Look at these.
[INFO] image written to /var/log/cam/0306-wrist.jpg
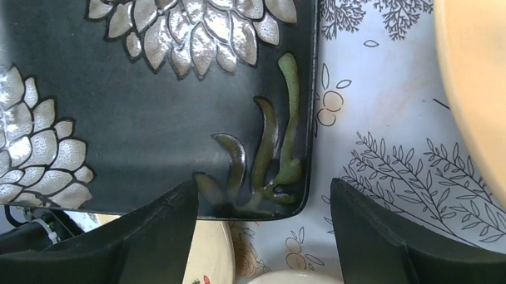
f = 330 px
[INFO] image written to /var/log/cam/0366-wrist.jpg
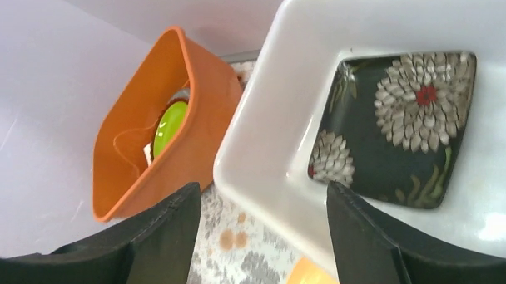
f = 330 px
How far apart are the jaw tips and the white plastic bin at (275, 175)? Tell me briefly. Around 37.6 cm, I'd say.
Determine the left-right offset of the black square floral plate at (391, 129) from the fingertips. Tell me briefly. From here, 16.2 cm to the right.
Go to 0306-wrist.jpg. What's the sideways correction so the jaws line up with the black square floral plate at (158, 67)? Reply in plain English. Roughly 5.2 cm to the left for the black square floral plate at (158, 67).
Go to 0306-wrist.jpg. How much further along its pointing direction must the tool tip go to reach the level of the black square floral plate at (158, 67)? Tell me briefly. Close to 5.2 cm.
